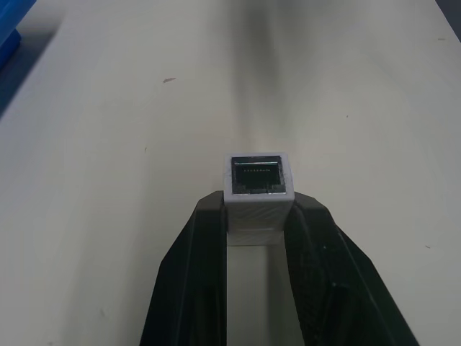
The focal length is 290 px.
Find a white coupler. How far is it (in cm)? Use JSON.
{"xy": [258, 179], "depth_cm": 8.4}
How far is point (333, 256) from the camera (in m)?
0.064
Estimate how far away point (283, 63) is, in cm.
15.8
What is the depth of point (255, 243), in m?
0.099
